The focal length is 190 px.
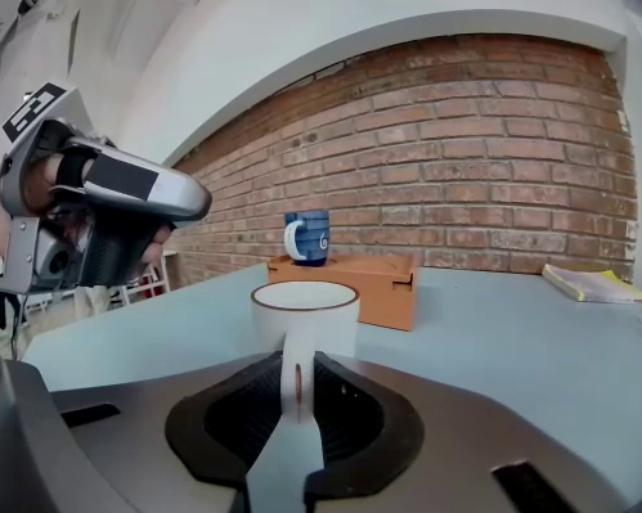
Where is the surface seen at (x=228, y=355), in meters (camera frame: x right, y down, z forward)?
(-0.109, 0.120, 0.200)

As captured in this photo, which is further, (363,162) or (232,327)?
(363,162)

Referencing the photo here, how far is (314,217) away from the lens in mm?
296

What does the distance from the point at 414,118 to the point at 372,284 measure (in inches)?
20.02

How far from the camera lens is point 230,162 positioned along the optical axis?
33.32 inches

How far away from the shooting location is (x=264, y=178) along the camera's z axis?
0.759 meters

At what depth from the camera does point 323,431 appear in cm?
8.5

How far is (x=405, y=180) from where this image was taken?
512mm

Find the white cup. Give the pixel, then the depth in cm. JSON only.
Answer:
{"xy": [305, 316], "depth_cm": 11.3}

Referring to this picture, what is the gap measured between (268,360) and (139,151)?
2291 mm

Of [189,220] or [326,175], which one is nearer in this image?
[189,220]

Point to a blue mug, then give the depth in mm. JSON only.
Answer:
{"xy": [305, 239], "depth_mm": 301}

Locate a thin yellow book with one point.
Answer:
[595,283]

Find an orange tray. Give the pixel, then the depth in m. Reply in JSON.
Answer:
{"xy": [373, 288], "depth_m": 0.250}

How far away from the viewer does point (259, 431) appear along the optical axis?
0.071m

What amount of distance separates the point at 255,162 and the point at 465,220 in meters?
0.794

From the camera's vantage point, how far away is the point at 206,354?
0.199 metres

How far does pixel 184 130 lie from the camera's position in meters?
0.792

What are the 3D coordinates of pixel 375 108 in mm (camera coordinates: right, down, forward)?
(173, -442, 503)

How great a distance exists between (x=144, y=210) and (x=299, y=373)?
13.3 cm

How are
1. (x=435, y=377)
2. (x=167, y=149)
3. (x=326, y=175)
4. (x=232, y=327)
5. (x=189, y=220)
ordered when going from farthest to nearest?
1. (x=167, y=149)
2. (x=326, y=175)
3. (x=232, y=327)
4. (x=435, y=377)
5. (x=189, y=220)
